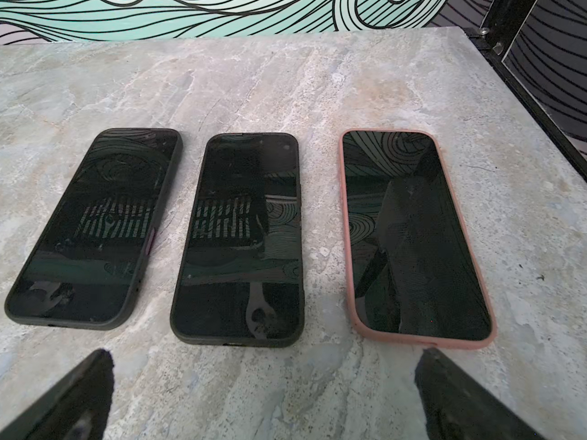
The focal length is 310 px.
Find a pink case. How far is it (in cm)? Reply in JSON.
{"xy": [427, 338], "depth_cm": 15.8}
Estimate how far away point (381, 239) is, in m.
0.19
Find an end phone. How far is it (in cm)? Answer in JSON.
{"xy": [97, 230], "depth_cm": 20.5}
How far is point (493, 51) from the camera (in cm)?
35.2
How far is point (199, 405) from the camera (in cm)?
15.0
